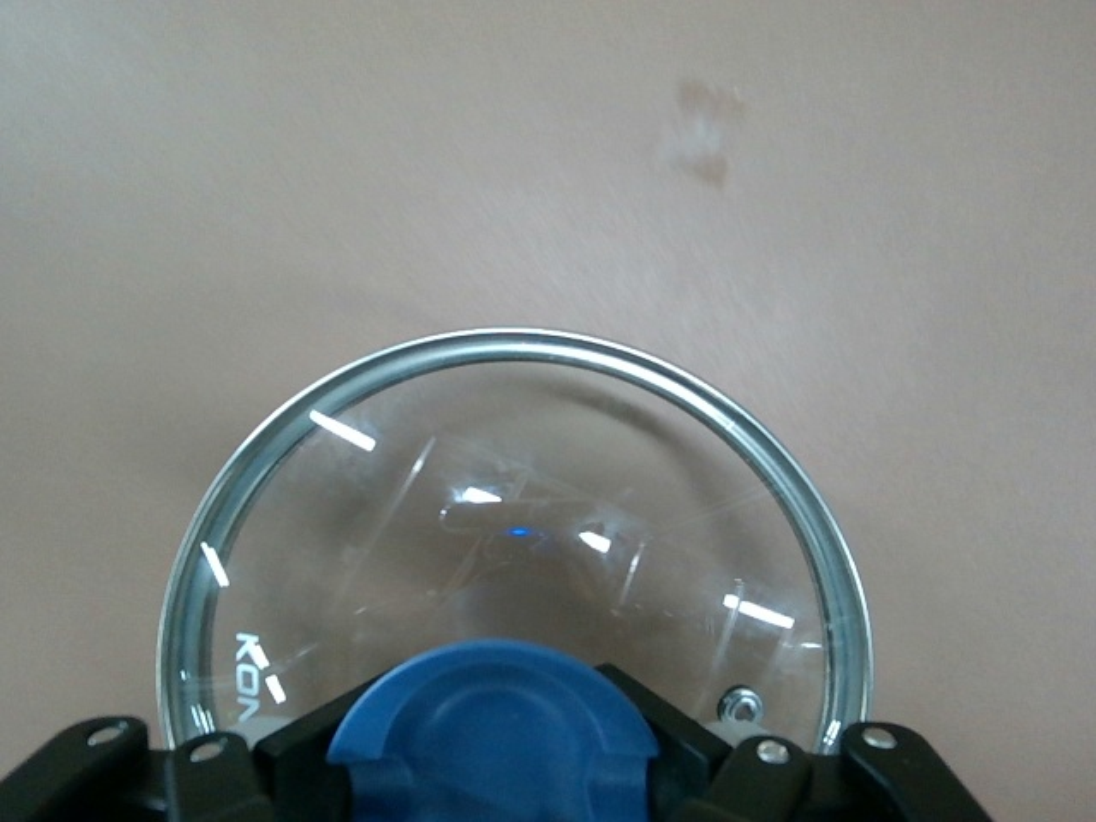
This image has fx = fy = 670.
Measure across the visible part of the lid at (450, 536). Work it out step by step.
Physical span ≈ 16.9 cm
Endpoints: (186, 534), (842, 541)
Span in pixels = √((842 − 186)² + (541 − 534)²) = 656 px
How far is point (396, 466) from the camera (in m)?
0.21
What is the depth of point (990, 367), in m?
0.21
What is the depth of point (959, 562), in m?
0.21
